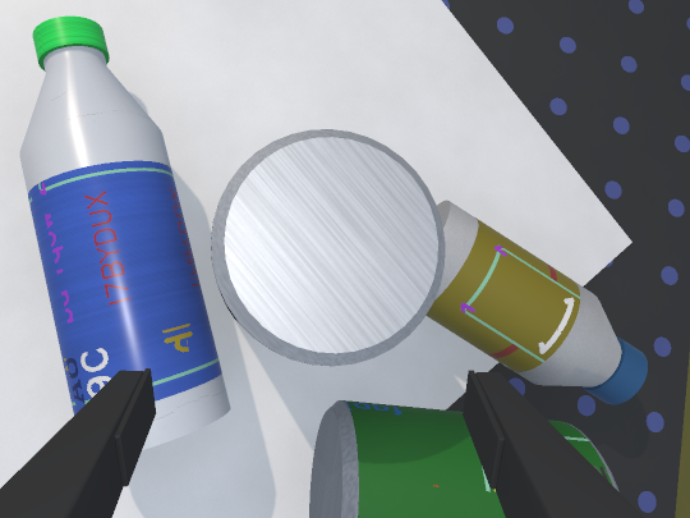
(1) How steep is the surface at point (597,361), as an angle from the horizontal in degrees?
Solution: about 33°
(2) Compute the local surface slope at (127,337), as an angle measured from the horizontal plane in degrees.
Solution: about 1°
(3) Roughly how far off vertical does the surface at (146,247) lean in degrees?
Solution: about 61°
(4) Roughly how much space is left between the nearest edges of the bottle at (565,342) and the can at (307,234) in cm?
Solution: about 0.8 centimeters
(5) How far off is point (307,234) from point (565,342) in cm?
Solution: about 14.0 centimeters
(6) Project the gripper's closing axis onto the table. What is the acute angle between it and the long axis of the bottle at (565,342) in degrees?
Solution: about 31°
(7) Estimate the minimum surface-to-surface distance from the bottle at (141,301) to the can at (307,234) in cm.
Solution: about 0.8 centimeters
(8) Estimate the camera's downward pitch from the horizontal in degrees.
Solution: about 76°
